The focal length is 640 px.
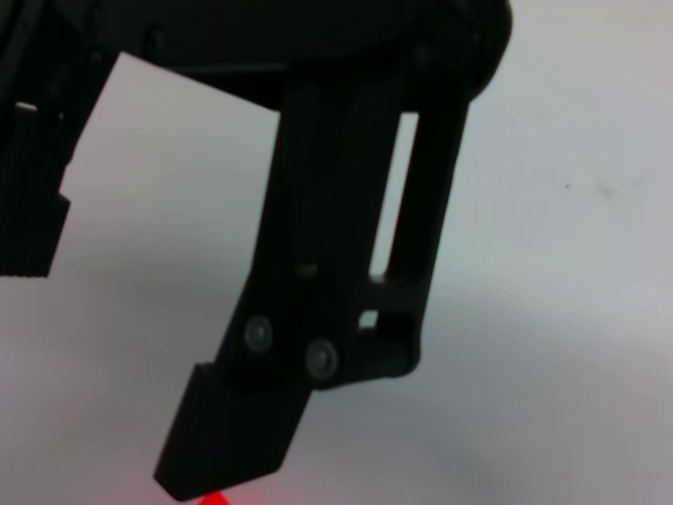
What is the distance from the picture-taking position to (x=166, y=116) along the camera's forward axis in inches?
10.94

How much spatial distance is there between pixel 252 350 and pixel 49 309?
6.90 inches

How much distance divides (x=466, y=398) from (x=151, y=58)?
0.165 m

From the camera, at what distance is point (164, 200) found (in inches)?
10.05

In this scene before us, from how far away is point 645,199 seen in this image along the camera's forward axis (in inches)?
10.13

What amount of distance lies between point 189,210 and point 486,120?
13.2 cm

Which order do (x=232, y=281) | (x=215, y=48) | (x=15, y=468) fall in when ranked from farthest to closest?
(x=232, y=281)
(x=15, y=468)
(x=215, y=48)

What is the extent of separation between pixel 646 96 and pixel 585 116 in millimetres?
32

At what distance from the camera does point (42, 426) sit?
8.23 inches

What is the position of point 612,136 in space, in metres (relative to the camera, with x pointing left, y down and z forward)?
(-0.120, -0.051, 0.274)

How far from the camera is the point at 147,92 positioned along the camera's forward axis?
0.935 ft

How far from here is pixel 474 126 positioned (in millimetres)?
276

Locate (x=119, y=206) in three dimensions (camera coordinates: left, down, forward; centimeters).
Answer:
(8.3, -2.0, 25.4)

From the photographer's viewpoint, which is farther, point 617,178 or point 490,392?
point 617,178

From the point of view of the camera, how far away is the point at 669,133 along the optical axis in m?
0.275

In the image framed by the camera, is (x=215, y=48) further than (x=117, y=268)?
No

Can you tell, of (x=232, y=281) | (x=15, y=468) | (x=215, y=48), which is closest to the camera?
(x=215, y=48)

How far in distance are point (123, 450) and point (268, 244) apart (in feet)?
0.503

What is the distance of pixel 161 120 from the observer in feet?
0.908

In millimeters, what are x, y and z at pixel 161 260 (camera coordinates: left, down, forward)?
(63, 1, 241)

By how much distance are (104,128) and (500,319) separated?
17.9 centimetres

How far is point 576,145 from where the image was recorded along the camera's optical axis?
27.1 centimetres

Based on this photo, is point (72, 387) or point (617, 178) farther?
point (617, 178)
